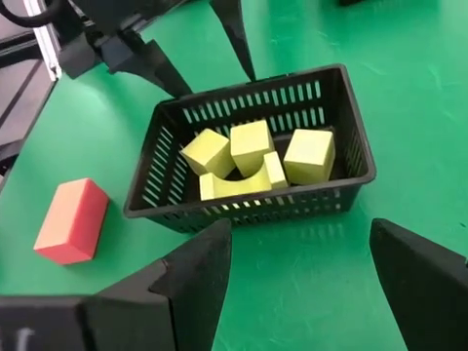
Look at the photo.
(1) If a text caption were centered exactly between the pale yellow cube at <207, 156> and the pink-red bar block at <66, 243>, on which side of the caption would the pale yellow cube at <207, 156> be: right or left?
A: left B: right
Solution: B: right
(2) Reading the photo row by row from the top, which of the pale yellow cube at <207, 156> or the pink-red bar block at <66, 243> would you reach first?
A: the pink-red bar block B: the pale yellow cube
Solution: B: the pale yellow cube
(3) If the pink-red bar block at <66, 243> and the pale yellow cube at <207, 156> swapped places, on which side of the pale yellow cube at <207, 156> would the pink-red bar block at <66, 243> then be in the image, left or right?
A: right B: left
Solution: A: right
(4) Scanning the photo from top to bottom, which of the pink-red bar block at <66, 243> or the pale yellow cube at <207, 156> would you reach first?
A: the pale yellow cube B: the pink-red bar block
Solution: A: the pale yellow cube
